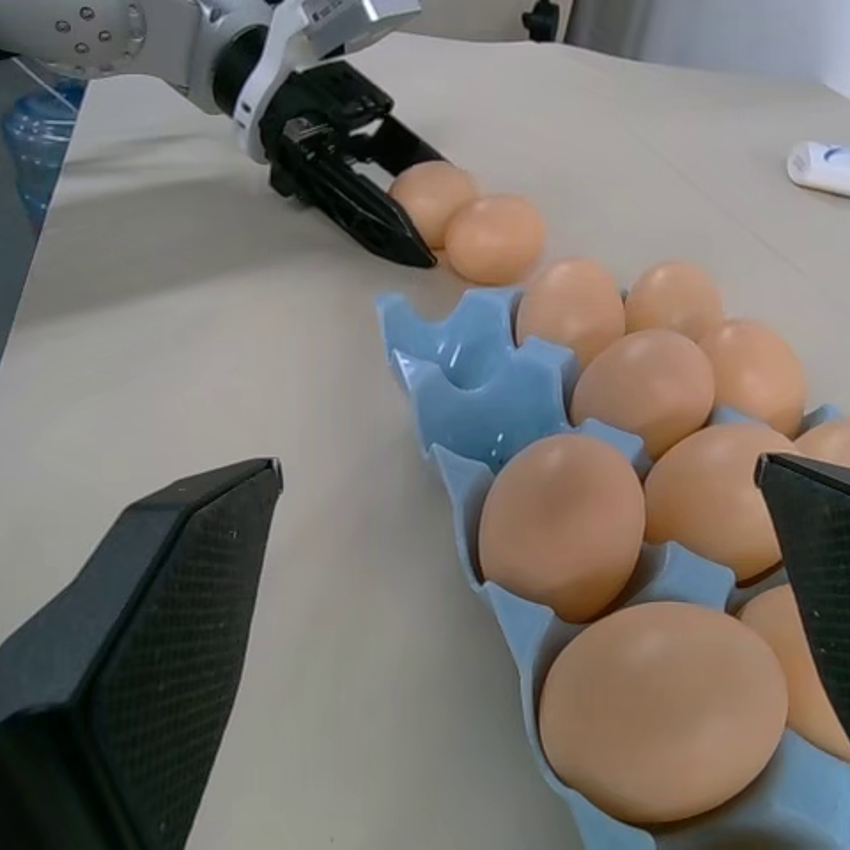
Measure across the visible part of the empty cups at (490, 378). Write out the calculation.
True size ≈ 6.2 cm
Opposite edges: (402, 385), (575, 373)
Size in the image = sqrt((575 - 402)^2 + (385 - 373)^2) = 173 px
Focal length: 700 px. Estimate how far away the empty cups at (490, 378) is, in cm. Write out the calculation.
Distance from the camera = focal length * true size / size in the image = 700 * 6.2 / 173 = 25.1 cm
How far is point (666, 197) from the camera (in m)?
0.478
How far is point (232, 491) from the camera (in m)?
0.086
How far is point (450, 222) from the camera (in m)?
0.331
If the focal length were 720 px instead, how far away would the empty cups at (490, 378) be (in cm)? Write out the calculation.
Distance from the camera = focal length * true size / size in the image = 720 * 6.2 / 173 = 25.8 cm
